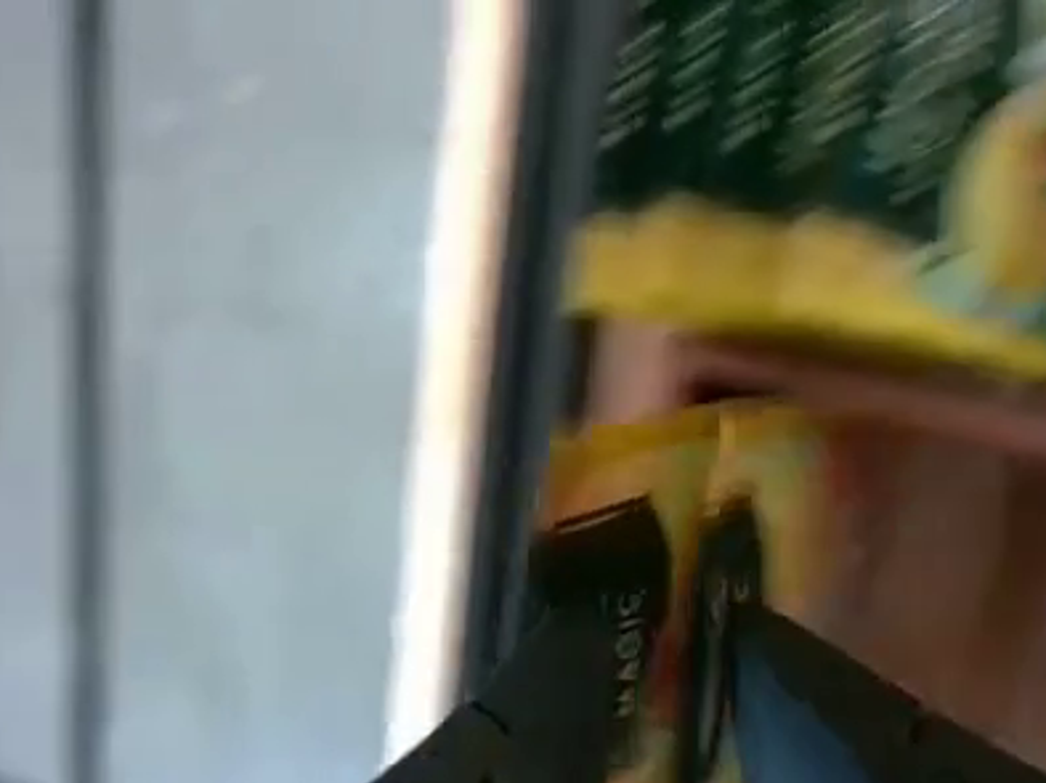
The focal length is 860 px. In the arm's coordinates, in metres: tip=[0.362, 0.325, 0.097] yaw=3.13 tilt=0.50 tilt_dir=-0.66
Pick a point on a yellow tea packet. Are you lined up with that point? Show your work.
Yellow tea packet: pixel (670, 518)
Spot straight below the gripper: (678, 635)
Error right in the image ≈ 0.000 m
Error up in the image ≈ 0.015 m
Image right, in the arm's axes = (cos(yaw), sin(yaw)) = (cos(3.13), sin(3.13)) = (-1.000, 0.012)
Image up, in the arm's axes = (-sin(yaw), cos(yaw)) = (-0.012, -1.000)
Move = error right × image right + error up × image up = 0.000 × (-1.000, 0.012) + 0.015 × (-0.012, -1.000) = (0.000, -0.015) m
New position = tip + move = (0.362, 0.325) + (0.000, -0.015) = (0.362, 0.310) m
Length of the move = √(0.000² + (-0.015)²) = 0.015 m
Lined up (within 0.02 m)? 0.015 < 0.02, so yes
